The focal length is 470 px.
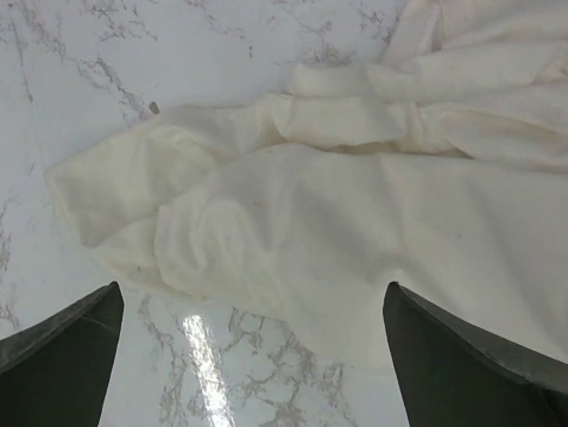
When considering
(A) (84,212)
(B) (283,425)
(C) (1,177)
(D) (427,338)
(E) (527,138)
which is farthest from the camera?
(C) (1,177)

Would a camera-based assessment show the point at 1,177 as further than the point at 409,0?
Yes

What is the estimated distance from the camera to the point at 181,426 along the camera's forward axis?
1.170 feet

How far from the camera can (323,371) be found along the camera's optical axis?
348mm

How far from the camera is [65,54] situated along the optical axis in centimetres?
40.8

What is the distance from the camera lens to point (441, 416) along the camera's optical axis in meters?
0.105

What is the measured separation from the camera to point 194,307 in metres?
0.366

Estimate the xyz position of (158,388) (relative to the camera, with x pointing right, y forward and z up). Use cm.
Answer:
(-10.1, 36.3, -14.1)

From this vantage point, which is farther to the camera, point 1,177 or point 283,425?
point 1,177

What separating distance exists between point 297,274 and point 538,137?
18.1 centimetres

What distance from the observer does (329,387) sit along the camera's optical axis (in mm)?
346

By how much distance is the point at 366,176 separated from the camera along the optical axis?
29.6cm

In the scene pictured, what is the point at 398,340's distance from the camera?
135 mm

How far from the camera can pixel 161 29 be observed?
39.8 centimetres

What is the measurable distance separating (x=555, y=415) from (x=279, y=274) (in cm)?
22.1

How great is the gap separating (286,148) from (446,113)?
10.8 centimetres

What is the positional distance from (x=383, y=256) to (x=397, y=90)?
115 millimetres

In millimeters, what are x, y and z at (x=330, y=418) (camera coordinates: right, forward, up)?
(35, 343, -153)

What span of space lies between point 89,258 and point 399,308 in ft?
1.040

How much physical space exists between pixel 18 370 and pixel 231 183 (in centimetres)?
23.4

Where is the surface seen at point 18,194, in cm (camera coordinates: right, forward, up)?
(-23.6, 39.9, 1.7)

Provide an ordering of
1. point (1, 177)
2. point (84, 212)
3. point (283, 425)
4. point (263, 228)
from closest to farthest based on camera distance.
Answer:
point (263, 228)
point (283, 425)
point (84, 212)
point (1, 177)

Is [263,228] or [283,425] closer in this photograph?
[263,228]
